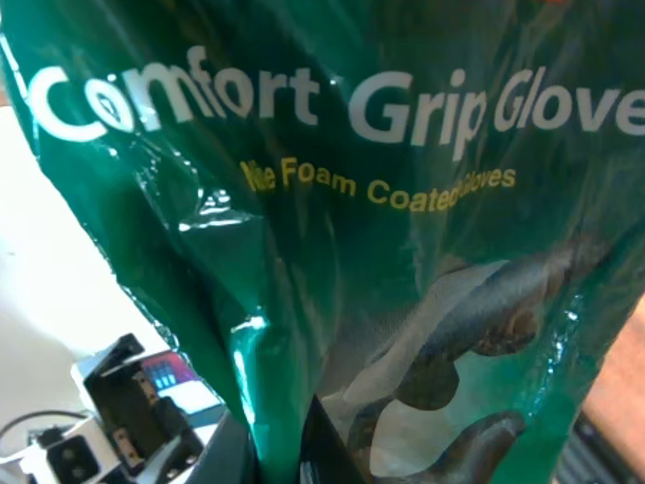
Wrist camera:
Operator: Find the distance between point (298,7) and the camera.
Robot: 6 cm
Operator: Find the depth of point (346,254).
Robot: 8 cm
Operator: Depth estimate for point (237,277), please.
Robot: 7 cm
Operator: Is the camera more than 3 cm away from point (196,48)?
Robot: yes
